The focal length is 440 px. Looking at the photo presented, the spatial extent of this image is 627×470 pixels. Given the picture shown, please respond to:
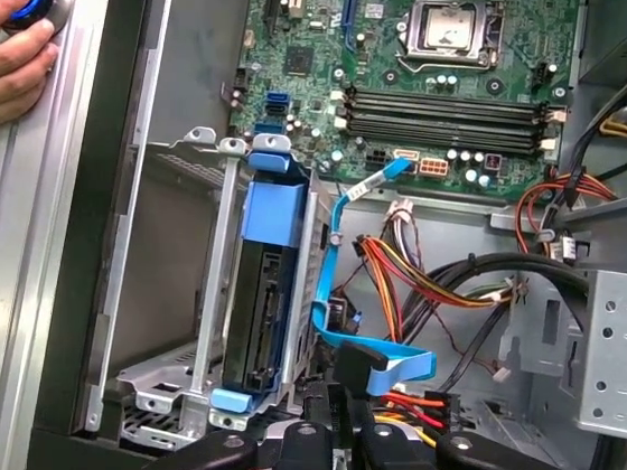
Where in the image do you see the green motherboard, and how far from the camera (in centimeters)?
(437, 81), 32.9 centimeters

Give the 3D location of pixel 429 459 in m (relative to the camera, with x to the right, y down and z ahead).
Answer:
(0.028, 0.055, 0.109)

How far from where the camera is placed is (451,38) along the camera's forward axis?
325 mm

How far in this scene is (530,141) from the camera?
0.312m

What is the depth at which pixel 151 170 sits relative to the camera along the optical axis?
9.76 inches

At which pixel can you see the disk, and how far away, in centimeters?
[263,304], 19.9 centimeters

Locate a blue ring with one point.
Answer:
[30, 7]

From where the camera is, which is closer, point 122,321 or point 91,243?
point 91,243

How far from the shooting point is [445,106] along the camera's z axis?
0.322 m

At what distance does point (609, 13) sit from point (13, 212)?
49.6cm

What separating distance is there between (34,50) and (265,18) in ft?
0.677

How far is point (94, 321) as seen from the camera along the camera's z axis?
0.190m

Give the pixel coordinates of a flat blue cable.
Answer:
[333,250]

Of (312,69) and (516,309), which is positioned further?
(312,69)

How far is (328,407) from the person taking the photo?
14.2cm

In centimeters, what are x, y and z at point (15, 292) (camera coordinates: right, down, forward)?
(-26.7, 5.2, 38.5)

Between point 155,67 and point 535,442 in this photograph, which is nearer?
point 155,67

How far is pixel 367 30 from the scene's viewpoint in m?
0.340

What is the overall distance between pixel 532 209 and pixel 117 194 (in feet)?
0.896

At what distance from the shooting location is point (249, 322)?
0.198 m

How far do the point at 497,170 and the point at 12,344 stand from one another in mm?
426
